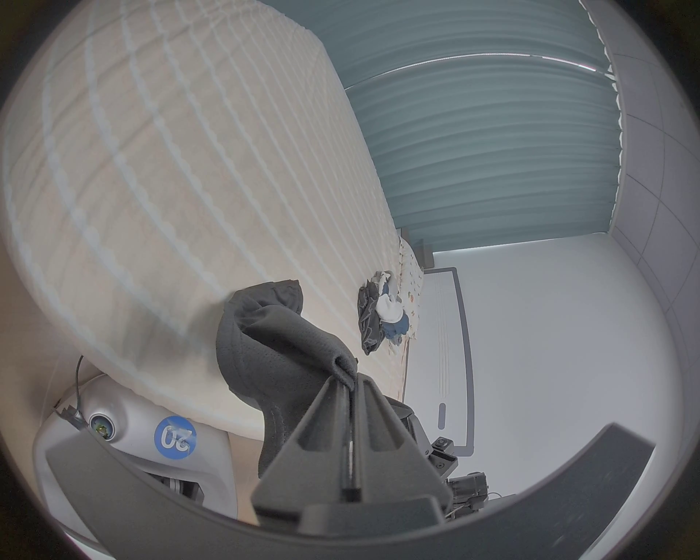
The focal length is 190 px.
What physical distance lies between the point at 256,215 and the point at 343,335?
39.1 cm

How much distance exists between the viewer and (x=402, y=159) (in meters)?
1.363

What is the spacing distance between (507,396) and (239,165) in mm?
1503

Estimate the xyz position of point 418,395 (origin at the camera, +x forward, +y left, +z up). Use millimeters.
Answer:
(1024, -431, -719)

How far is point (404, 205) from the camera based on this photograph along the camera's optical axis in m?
1.667

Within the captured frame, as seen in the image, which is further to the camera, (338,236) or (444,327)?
(444,327)

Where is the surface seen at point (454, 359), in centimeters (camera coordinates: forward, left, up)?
(109.1, -69.0, -52.1)

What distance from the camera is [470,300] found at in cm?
135.8

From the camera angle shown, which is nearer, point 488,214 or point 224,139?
point 224,139

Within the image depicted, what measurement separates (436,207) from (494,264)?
2.512 feet

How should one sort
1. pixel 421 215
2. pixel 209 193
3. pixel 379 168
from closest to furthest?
1. pixel 209 193
2. pixel 379 168
3. pixel 421 215

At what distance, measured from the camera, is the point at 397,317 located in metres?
0.759

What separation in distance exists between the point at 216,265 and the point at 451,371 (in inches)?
51.85

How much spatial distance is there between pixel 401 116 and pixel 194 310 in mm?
1682

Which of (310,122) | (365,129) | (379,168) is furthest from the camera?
(379,168)

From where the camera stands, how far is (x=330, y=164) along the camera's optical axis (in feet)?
1.902

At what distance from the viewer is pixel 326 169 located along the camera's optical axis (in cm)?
54.8

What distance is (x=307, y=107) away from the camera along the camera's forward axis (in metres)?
0.469

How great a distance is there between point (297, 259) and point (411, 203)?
1.564m

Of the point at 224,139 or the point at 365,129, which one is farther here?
the point at 365,129

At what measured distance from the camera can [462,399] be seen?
898mm

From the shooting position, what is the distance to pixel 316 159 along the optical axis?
501mm

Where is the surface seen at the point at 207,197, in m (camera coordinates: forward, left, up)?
(0.218, 0.204, 0.118)
